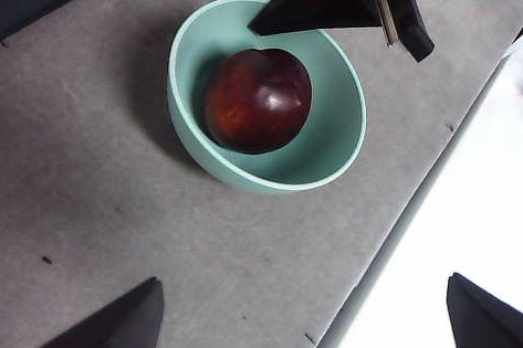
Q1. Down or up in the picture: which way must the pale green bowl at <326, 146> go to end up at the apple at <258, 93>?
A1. up

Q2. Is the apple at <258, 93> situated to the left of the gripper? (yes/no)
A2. yes

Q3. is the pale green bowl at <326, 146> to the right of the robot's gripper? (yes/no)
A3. yes

